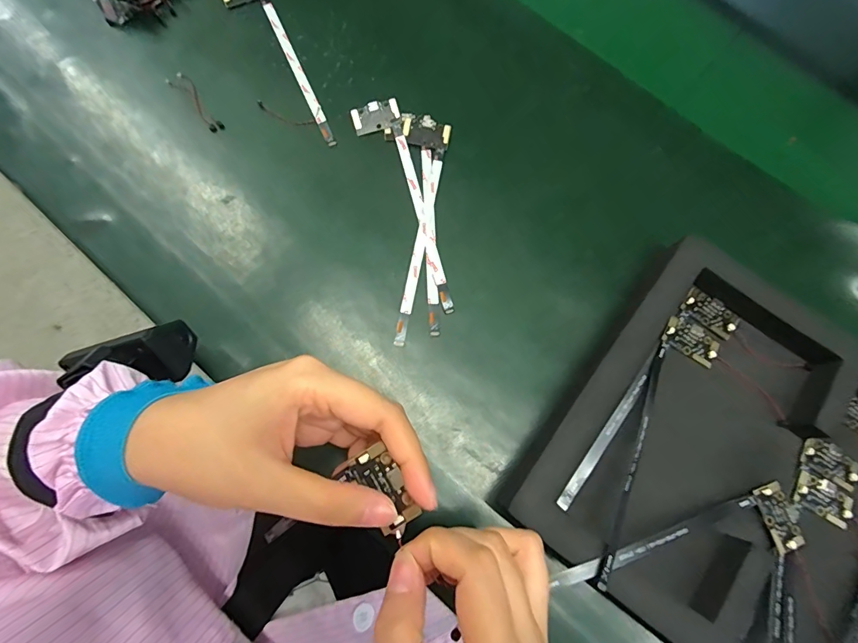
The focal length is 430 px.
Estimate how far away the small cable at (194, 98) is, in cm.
33.3
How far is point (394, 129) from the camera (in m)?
0.310
